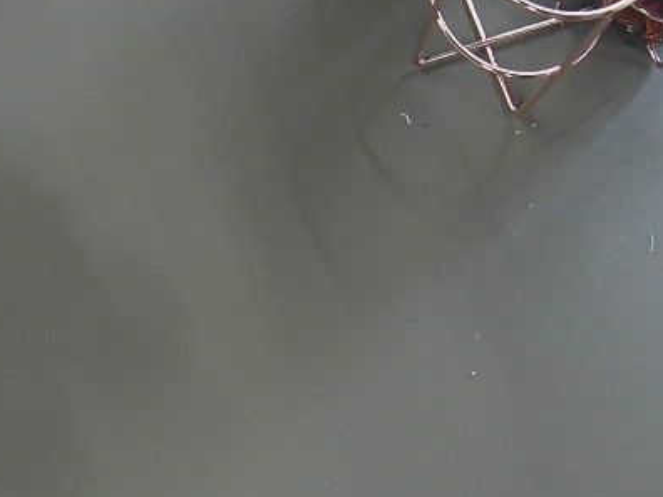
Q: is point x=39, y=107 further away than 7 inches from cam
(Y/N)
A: Y
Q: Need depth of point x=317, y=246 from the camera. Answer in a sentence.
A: The range from the camera to point x=317, y=246 is 15.7 inches.
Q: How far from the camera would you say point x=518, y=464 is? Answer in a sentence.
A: The distance from the camera to point x=518, y=464 comes out to 15.2 inches.
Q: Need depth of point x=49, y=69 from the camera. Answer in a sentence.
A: Point x=49, y=69 lies at roughly 16.0 inches from the camera.
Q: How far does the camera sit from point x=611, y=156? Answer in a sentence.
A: In this image, the depth of point x=611, y=156 is roughly 16.6 inches.
